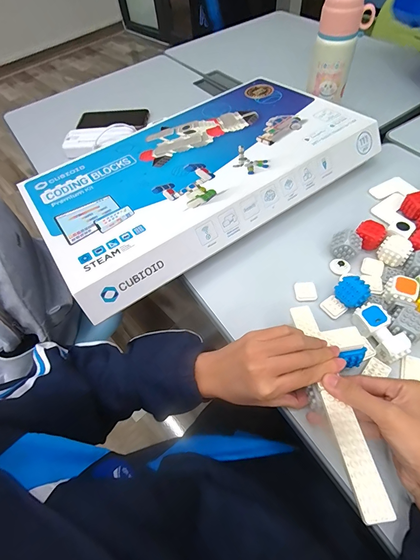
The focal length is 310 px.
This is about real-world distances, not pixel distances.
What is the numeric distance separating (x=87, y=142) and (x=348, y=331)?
0.60m

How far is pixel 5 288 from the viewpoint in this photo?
0.47 m

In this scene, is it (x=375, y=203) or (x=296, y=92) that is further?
(x=296, y=92)

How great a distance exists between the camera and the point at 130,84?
91.8 cm

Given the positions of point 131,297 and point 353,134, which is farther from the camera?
point 353,134

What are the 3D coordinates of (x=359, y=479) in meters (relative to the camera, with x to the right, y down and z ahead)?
(0.123, 0.164, 0.254)

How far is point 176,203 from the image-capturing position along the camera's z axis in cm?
45.4

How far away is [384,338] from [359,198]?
0.874ft

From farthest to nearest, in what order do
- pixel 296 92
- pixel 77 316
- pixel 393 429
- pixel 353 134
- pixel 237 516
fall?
pixel 77 316 → pixel 296 92 → pixel 353 134 → pixel 237 516 → pixel 393 429

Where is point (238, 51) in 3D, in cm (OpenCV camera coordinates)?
(10.3, -82.3, 111.1)

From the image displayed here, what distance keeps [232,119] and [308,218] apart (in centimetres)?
24.7

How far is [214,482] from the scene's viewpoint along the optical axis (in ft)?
1.15

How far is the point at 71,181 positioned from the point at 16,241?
0.486ft

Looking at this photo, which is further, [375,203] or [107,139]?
[107,139]

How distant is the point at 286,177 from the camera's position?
18.38 inches

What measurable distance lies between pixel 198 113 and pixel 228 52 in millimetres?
691

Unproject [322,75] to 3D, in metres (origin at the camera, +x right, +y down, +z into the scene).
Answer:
(0.210, -0.383, 0.577)

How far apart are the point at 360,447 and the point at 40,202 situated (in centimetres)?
53.6

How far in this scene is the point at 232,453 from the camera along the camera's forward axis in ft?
1.47

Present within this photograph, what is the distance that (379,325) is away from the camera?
366 millimetres

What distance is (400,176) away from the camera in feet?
1.80

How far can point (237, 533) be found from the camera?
1.041 feet

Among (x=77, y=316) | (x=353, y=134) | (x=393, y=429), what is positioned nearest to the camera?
(x=393, y=429)
